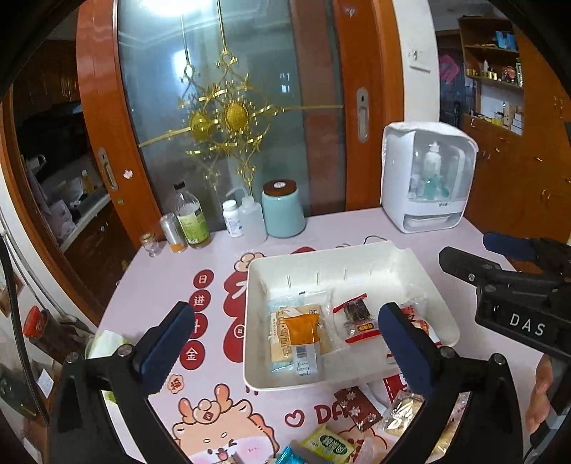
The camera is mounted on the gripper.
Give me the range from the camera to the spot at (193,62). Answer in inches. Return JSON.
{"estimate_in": 15.3}

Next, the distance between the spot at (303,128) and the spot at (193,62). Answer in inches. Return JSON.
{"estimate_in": 14.1}

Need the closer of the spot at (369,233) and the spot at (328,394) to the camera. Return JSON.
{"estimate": "spot at (328,394)"}

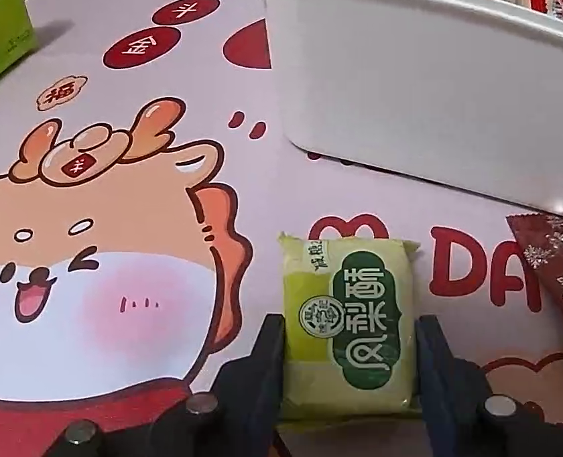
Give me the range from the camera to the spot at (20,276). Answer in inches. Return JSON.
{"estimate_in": 5.8}

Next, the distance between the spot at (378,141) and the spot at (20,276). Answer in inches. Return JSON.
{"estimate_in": 6.3}

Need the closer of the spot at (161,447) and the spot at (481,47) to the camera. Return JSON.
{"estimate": "spot at (161,447)"}

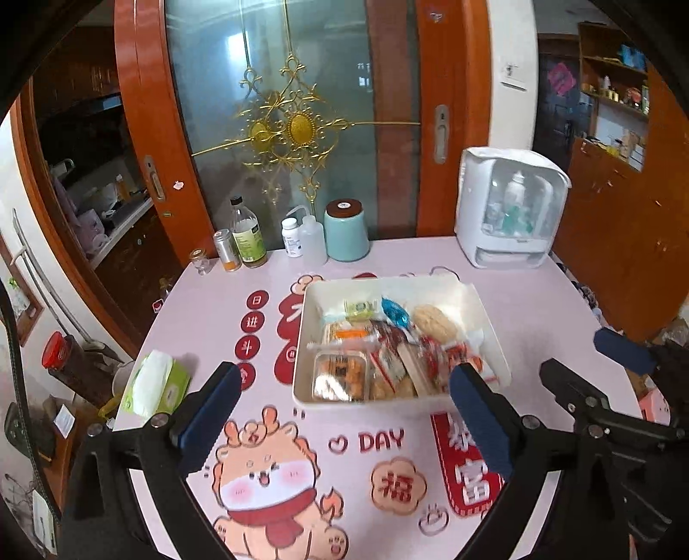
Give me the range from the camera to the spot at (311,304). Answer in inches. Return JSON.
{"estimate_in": 19.3}

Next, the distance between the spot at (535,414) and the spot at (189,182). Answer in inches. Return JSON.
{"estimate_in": 36.9}

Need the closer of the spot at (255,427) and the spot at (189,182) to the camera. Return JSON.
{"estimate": "spot at (255,427)"}

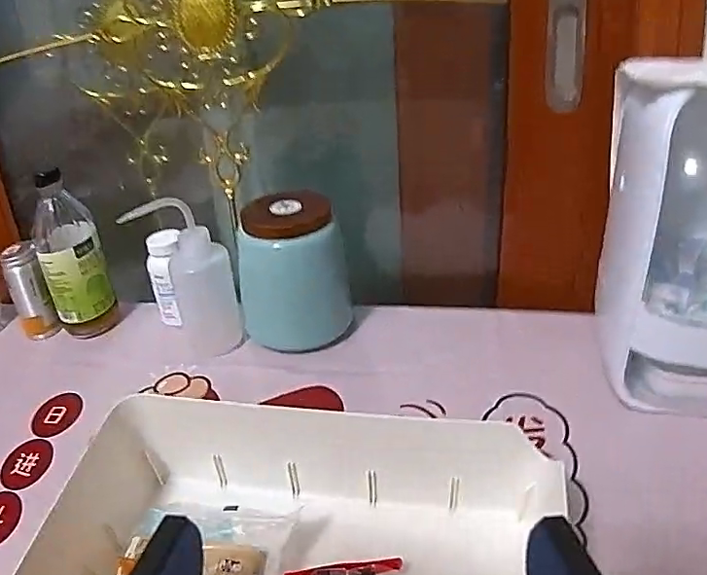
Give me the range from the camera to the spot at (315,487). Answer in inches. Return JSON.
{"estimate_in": 16.6}

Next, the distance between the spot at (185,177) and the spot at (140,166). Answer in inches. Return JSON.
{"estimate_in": 2.3}

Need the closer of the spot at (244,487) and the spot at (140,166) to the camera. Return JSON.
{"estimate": "spot at (244,487)"}

